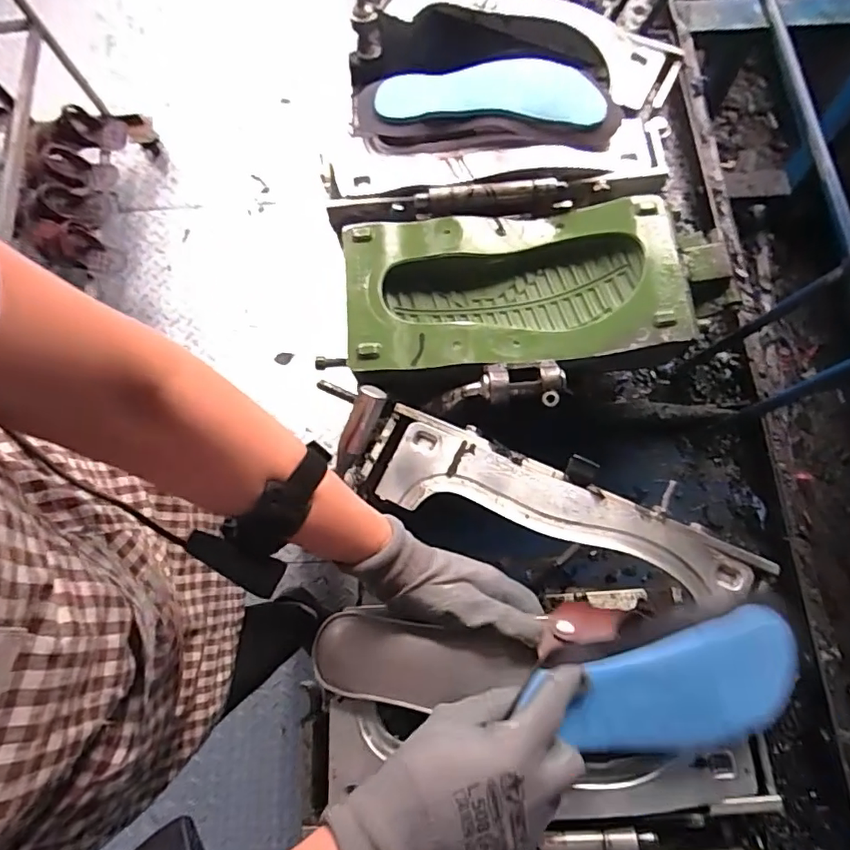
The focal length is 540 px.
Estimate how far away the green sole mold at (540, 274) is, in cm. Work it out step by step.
Edge pixels: (347, 306), (686, 272)
True size ≈ 35.3 cm
Size in the image = √((686 - 347)² + (306 - 272)²) = 341 px
Distance = focal length · true size / size in the image = 540 · 35.3 / 341 = 55.9 cm
